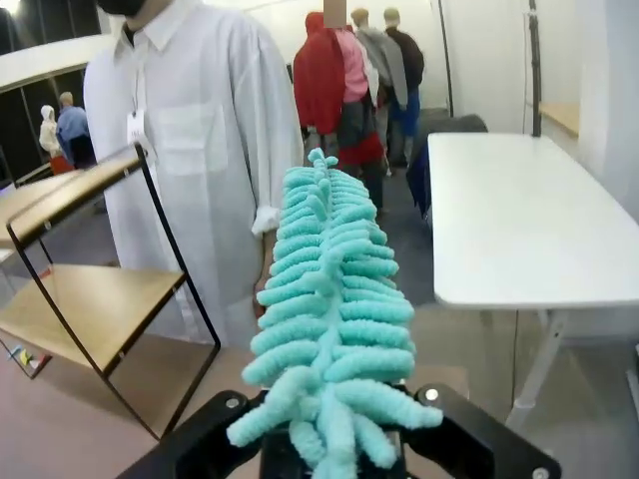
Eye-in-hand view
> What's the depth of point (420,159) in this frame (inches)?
Roughly 91.7 in from the viewpoint.
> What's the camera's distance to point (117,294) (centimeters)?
It's about 47.6 cm away.
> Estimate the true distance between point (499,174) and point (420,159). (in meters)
Close to 1.361 m.
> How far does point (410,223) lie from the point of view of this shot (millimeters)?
Looks like 2506 mm.
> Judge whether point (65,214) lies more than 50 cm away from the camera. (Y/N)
N
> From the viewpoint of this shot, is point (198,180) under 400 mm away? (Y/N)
N
